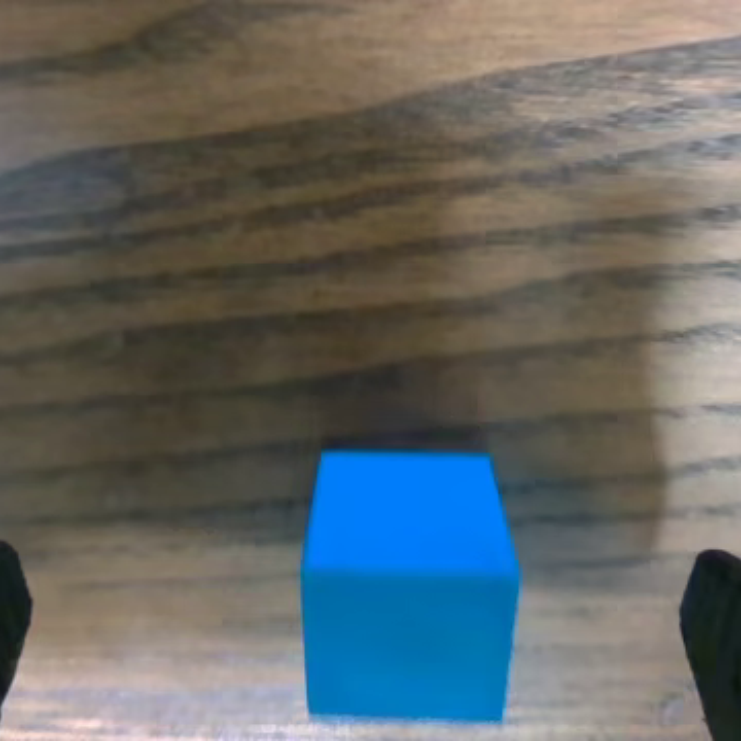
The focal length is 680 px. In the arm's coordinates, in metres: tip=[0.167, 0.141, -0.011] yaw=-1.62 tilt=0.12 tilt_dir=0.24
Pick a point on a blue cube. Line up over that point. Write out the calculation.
Blue cube: pixel (408, 581)
Spot straight below the gripper: (353, 584)
Gap right in the image ≈ 0.007 m
Gap up in the image ≈ 0.014 m
Image right, in the arm's axes = (cos(yaw), sin(yaw)) = (cos(-1.62), sin(-1.62)) = (-0.049, -0.999)
Image up, in the arm's axes = (-sin(yaw), cos(yaw)) = (0.999, -0.049)
Move = gap right × image right + gap up × image up = 0.007 × (-0.049, -0.999) + 0.014 × (0.999, -0.049) = (0.014, -0.008) m
Target = tip + move = (0.167, 0.141) + (0.014, -0.008) = (0.181, 0.133) m
Length of the move = √(0.014² + (-0.008)²) = 0.016 m
Lined up before moving (within 0.02 m)? 0.016 < 0.02, so yes
